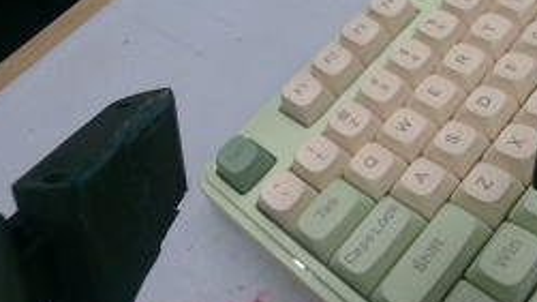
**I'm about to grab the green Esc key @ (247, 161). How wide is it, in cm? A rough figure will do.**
approximately 2 centimetres

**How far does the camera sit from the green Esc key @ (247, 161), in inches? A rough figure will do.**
approximately 7 inches

